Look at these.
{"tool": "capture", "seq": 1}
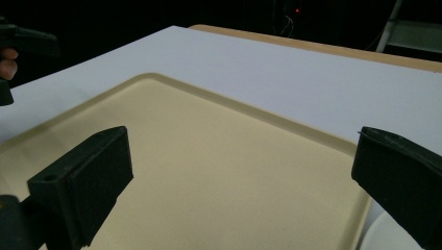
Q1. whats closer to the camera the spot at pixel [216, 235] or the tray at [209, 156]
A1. Between the tray at [209, 156] and the spot at pixel [216, 235], the nearer to the camera turns out to be the spot at pixel [216, 235].

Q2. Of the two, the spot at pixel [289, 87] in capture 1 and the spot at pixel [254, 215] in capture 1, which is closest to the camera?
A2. Between the spot at pixel [289, 87] in capture 1 and the spot at pixel [254, 215] in capture 1, the lens is nearest to the spot at pixel [254, 215] in capture 1.

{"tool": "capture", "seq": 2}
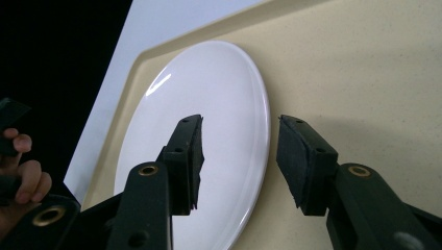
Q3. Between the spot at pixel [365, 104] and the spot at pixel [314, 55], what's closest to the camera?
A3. Between the spot at pixel [314, 55] and the spot at pixel [365, 104], the nearer to the camera turns out to be the spot at pixel [365, 104].

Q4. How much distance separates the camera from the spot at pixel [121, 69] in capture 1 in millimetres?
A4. The camera is separated from the spot at pixel [121, 69] in capture 1 by 452 mm.

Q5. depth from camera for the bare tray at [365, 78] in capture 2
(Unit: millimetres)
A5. The camera sees the bare tray at [365, 78] in capture 2 at a depth of 116 mm.

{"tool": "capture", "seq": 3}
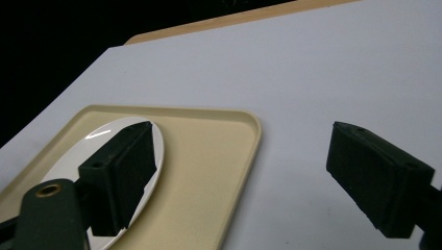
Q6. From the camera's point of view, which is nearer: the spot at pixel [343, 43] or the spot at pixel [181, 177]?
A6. Weighing the spot at pixel [343, 43] against the spot at pixel [181, 177] for camera distance, the nearer is the spot at pixel [181, 177].

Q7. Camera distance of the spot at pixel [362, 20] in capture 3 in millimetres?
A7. Along the camera's viewing axis, the spot at pixel [362, 20] in capture 3 is 303 mm out.

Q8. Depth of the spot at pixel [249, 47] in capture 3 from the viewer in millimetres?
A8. Along the camera's viewing axis, the spot at pixel [249, 47] in capture 3 is 368 mm out.

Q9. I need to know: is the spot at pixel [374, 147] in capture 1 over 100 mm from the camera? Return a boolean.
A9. false

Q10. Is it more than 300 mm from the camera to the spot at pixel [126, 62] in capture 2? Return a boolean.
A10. true

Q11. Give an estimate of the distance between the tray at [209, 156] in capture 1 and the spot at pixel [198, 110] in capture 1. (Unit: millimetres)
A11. Going straight from the tray at [209, 156] in capture 1 to the spot at pixel [198, 110] in capture 1 covers 92 mm.

